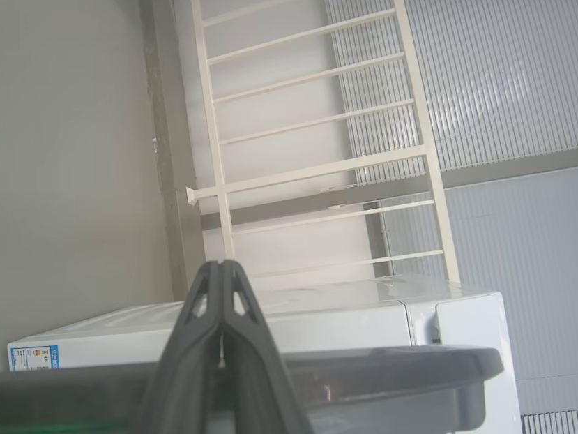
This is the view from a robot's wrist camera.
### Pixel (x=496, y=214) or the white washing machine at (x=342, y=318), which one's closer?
white washing machine at (x=342, y=318)

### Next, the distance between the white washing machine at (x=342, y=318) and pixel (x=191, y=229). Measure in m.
0.86

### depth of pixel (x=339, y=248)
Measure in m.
1.23

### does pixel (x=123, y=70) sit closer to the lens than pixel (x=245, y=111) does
yep

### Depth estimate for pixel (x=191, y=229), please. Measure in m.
1.21

